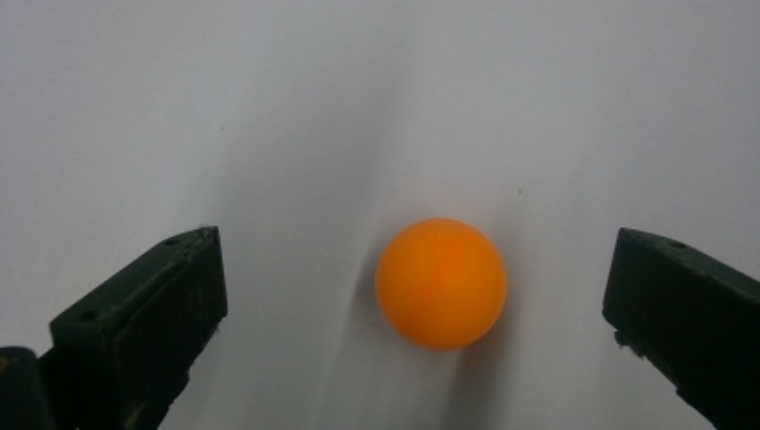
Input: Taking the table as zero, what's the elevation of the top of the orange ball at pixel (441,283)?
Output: 37 mm
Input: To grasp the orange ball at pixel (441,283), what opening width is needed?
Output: 39 mm
